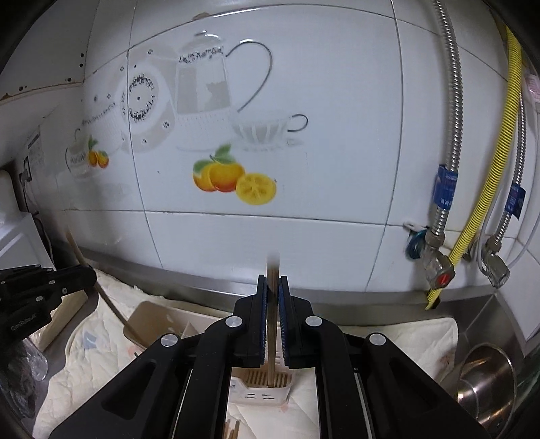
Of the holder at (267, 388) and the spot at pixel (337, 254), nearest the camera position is the holder at (267, 388).
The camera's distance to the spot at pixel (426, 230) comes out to 20.0 cm.
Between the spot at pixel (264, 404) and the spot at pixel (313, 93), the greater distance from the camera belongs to the spot at pixel (264, 404).
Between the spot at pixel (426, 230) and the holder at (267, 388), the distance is 25.2 cm.
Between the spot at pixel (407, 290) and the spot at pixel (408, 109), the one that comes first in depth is the spot at pixel (408, 109).
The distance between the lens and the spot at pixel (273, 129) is 19.0 cm.
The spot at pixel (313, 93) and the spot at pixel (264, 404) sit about 37.0 cm from each other.
